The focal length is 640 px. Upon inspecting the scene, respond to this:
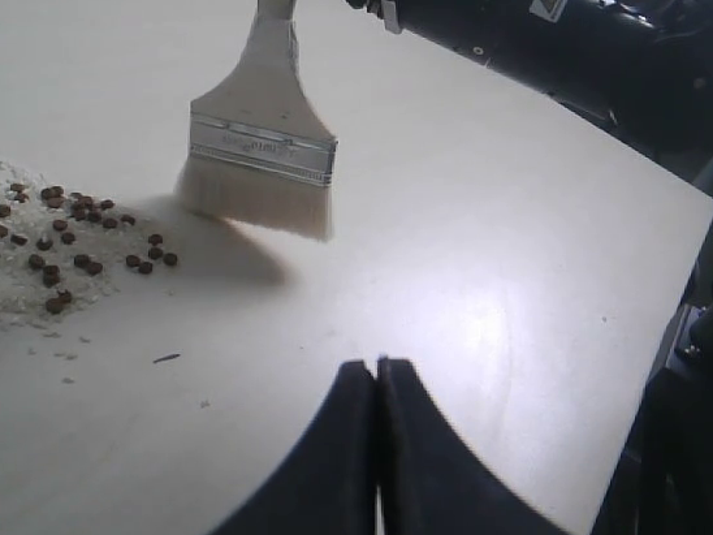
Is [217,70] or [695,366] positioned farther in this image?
[217,70]

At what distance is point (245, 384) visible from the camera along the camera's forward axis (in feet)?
1.084

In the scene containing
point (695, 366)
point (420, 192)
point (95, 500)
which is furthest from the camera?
point (420, 192)

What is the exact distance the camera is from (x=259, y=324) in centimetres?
36.5

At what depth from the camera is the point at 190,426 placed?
30.2 cm

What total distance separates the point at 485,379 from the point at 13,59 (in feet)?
1.327

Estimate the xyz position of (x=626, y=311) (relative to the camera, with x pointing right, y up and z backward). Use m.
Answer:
(0.222, -0.036, -0.528)

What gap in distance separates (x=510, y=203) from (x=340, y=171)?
176 millimetres

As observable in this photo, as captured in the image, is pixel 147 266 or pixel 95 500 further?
pixel 147 266

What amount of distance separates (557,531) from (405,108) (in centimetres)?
63.9

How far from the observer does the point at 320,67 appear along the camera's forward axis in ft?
2.210

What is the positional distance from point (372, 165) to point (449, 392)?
0.239 meters

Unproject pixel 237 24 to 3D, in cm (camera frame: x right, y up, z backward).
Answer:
(-12.6, 25.9, -67.5)

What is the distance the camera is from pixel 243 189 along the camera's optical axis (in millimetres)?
400

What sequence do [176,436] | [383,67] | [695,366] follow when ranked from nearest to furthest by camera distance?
[176,436] → [695,366] → [383,67]

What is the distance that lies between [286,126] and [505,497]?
1.047 ft

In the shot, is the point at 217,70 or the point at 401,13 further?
the point at 217,70

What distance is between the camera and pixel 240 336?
0.353 meters

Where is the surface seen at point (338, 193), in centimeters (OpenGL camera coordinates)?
(-1.4, 5.8, -50.0)

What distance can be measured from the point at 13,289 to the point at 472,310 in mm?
282

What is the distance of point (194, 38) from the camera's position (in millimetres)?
612

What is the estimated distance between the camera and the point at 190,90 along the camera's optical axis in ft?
1.751

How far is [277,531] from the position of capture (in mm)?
68
